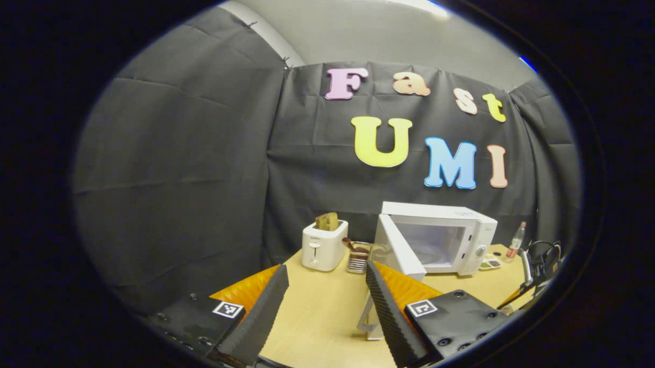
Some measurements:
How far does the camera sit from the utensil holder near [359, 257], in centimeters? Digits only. 55.9
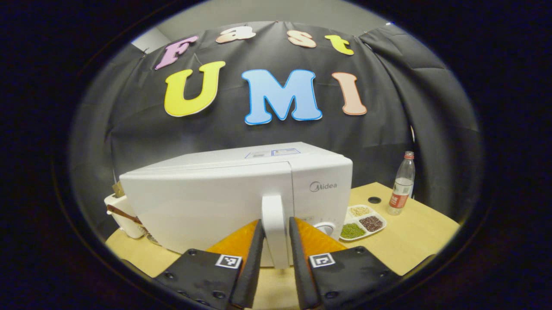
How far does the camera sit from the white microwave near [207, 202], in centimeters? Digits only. 15.4
